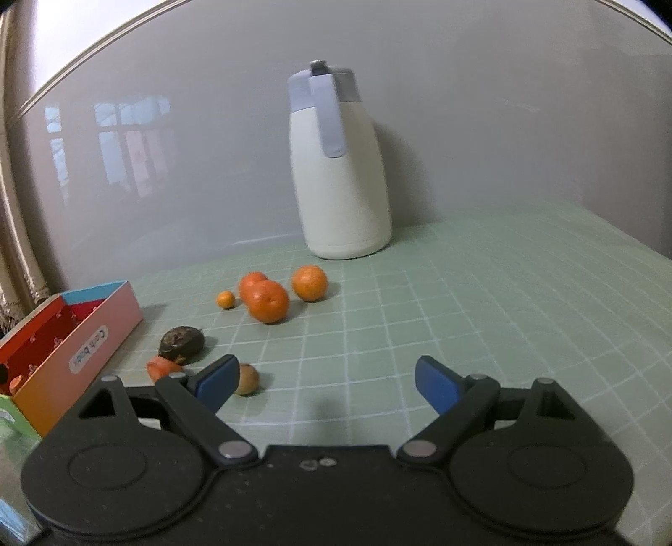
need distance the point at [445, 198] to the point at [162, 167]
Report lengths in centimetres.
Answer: around 51.4 centimetres
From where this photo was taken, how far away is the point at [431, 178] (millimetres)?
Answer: around 483 millimetres
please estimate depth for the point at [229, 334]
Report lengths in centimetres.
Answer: around 30.4 centimetres
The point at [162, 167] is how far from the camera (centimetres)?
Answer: around 49.4 centimetres
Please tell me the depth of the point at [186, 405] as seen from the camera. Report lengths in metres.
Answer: around 0.072 metres
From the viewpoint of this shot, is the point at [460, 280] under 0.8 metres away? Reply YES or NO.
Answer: YES
